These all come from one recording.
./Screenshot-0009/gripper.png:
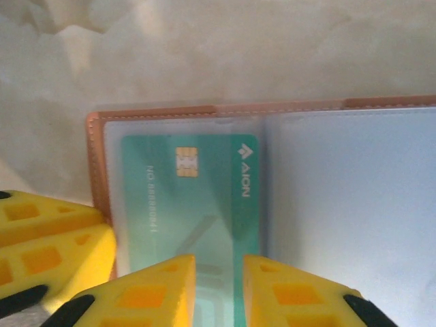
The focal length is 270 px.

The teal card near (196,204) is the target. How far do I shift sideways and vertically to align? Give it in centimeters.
left by 0.8 cm, up by 1.6 cm
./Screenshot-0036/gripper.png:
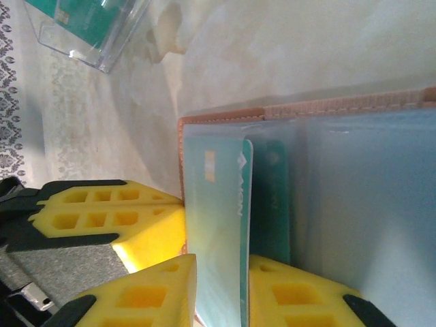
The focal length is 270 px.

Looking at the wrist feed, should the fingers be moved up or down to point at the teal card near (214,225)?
up
